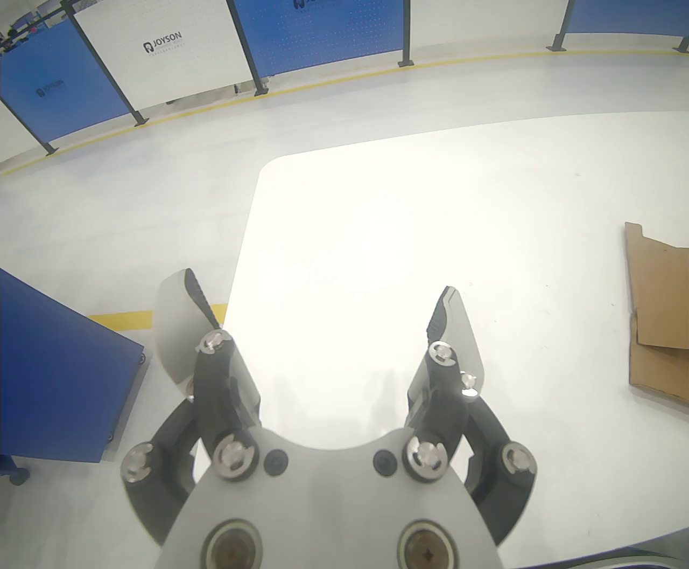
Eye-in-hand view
Out of the spot at pixel (141, 421) and the spot at pixel (128, 82), the one further from the camera is the spot at pixel (128, 82).
Of the spot at pixel (244, 75) and the spot at pixel (562, 250), the one nearer the lens is the spot at pixel (562, 250).
Along the camera's viewing axis, the spot at pixel (169, 248) is 149 cm out.
Of the spot at pixel (428, 377) and the spot at pixel (171, 94), the camera is closer to the spot at pixel (428, 377).
